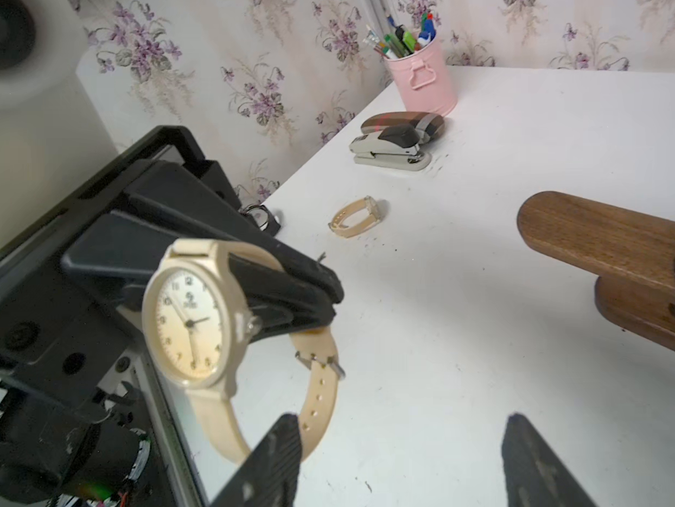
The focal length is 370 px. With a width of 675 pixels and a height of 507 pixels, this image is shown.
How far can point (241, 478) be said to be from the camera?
7.9 centimetres

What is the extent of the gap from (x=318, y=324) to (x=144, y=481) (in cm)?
41.1

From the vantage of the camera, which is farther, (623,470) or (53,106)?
(623,470)

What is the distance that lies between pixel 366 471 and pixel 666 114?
49.5cm

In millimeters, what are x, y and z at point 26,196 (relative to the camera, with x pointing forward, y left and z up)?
(136, 99, 18)

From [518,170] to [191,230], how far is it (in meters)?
0.425

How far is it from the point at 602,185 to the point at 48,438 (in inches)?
23.04

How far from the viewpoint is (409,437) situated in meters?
0.323

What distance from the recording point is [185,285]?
10.2 cm

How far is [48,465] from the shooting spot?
1.227 feet

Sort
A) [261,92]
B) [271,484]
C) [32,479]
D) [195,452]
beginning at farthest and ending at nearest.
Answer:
[261,92] > [195,452] > [32,479] > [271,484]

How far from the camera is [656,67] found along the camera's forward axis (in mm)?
438

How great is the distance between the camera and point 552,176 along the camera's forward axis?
0.405 meters

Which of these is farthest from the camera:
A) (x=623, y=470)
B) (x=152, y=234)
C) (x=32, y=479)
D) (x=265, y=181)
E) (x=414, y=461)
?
(x=265, y=181)

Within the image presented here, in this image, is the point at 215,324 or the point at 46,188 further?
the point at 46,188

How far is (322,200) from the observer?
2.033 feet

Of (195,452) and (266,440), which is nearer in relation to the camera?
(266,440)

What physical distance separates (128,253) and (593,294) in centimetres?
35.0

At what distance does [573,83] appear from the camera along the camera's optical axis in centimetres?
48.4

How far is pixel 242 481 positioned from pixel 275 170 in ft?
2.431

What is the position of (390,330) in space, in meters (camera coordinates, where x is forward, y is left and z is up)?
(0.397, -0.061, -0.076)

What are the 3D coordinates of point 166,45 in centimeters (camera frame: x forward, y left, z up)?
(61.4, 26.6, 31.2)

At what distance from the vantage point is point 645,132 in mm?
373
